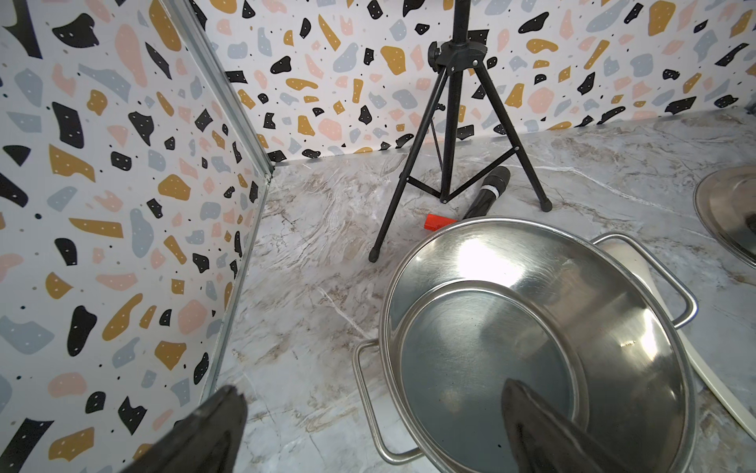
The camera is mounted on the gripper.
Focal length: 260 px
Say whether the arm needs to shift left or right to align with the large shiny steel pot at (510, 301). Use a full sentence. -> For alignment with the large shiny steel pot at (510, 301), the direction of travel is right.
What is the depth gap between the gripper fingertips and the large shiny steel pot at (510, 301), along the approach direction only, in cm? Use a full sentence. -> For the fingertips to be even with the large shiny steel pot at (510, 301), the arm must advance 28.2 cm.
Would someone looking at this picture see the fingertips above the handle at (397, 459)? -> Yes.
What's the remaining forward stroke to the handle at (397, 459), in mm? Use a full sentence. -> The approach depth from the fingertips to the handle at (397, 459) is about 56 mm.
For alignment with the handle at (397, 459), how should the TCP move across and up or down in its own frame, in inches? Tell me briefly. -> You'd move 0.8 in to the right and 6.0 in down.
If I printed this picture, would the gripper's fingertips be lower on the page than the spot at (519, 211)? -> Yes.
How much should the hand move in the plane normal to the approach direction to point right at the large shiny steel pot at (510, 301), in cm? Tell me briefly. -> Shift 22.1 cm to the right and 18.0 cm down.
